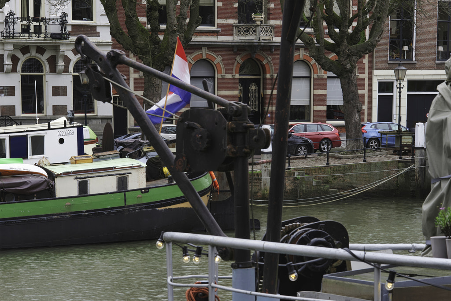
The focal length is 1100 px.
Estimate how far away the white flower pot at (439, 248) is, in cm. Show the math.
Edge pixels: (439, 236), (439, 258)
True size ~ 14.9 cm
Size in the image = 258 - 236 = 22 px
Distance from the camera = focal length * true size / size in the image = 1100 * 14.9 / 22 = 745.0 cm
